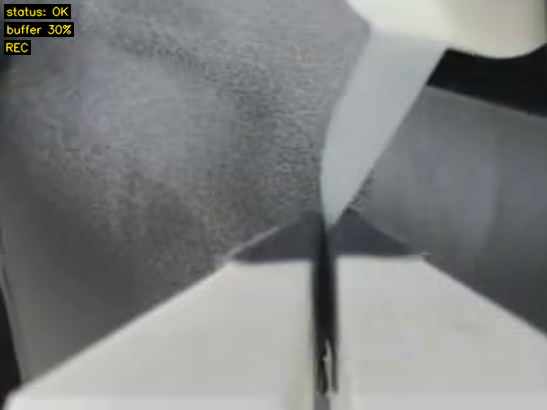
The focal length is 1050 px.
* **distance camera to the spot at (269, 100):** 28.0 cm.
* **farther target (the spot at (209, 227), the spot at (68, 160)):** The spot at (68, 160).
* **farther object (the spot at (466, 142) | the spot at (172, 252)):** The spot at (172, 252).
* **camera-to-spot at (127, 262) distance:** 36.6 cm.
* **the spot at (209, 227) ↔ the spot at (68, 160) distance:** 7.9 cm.
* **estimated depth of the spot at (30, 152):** 39.5 cm.
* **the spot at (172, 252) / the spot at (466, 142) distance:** 17.1 cm.
